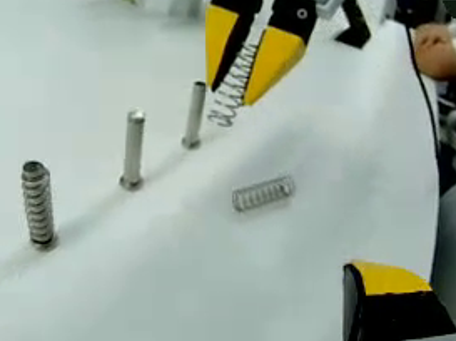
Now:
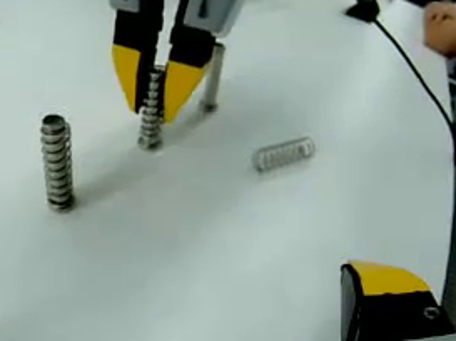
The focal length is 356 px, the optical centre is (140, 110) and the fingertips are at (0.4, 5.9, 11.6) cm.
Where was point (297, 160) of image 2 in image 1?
[277, 199]
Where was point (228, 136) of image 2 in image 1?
[209, 174]
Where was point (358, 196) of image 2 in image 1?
[337, 234]
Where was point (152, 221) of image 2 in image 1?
[130, 262]
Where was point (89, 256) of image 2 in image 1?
[73, 290]
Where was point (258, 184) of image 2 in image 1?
[237, 224]
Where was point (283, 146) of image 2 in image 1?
[262, 186]
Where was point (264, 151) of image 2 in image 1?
[243, 191]
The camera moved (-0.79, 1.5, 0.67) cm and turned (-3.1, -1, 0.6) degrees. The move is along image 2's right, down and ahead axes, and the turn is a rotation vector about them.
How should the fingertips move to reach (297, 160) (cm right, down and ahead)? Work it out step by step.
Match in image 1: (277, 199)
Lens distortion: too large to triangulate
Depth ~ 25.3 cm
Right of the camera ~ 12.1 cm
Down from the camera ~ 3.8 cm
From the fingertips = (right, down, depth) - fingertips = (12.1, 3.8, 25.3) - (0.4, 5.9, 11.6) = (11.7, -2.1, 13.7) cm
Between the fingers? no
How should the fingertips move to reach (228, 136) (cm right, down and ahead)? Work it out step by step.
Match in image 1: (209, 174)
Lens distortion: small
With the camera's turn undone = (209, 174) rotated by (3.1, 1, -0.6) degrees = (215, 154)
Disparity in y = 154 - 136 = 18 px
Pixels from centre = 154 - 110 = 44 px
Depth = (focal length * move down - pixels from centre * move ahead) / disparity = (356 * 1.5 - 44 * 0.67) / 18 = (534 - 29.48) / 18 = 504.52 / 18 = 28.0 cm
Right of the camera ~ 7.1 cm
Down from the camera ~ 2.1 cm
From the fingertips = (right, down, depth) - fingertips = (7.1, 2.1, 28.0) - (0.4, 5.9, 11.6) = (6.7, -3.8, 16.4) cm
Between the fingers? no
